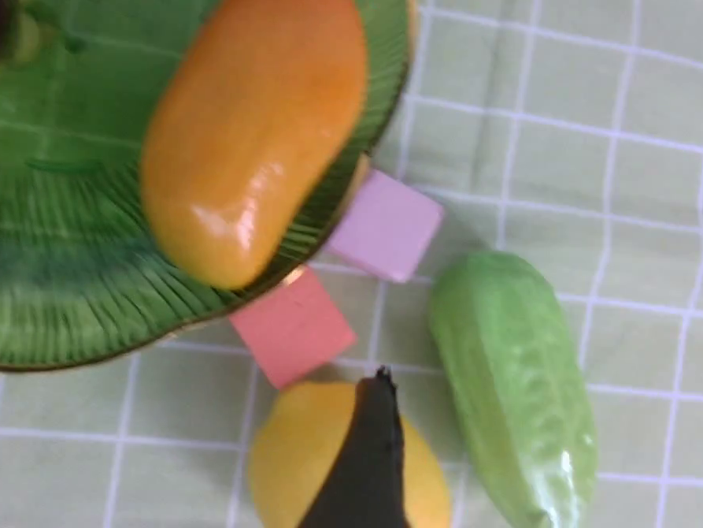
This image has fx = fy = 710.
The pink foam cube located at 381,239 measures 3.4 cm across.
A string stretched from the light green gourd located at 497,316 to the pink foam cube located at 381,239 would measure 5.2 cm.
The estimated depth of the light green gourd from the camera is 27.0 cm.
